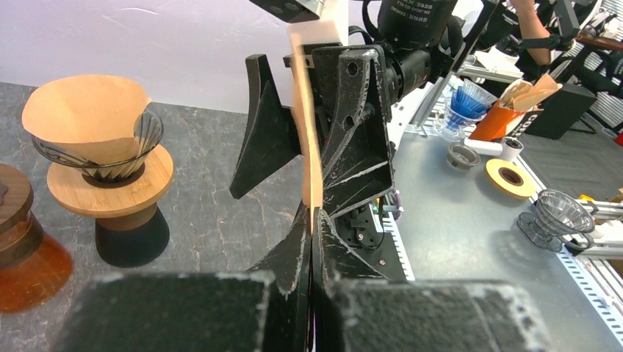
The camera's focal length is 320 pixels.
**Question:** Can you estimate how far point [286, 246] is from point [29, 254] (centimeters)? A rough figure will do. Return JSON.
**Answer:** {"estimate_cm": 38}

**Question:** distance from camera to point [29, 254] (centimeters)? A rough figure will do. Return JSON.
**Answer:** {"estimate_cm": 33}

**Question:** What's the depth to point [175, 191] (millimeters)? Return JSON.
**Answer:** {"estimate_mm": 522}

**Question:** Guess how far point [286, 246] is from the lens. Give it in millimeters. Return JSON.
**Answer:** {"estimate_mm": 96}

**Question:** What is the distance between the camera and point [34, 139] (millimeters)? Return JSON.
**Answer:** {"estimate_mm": 267}

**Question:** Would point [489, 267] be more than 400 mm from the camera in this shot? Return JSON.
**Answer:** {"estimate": true}

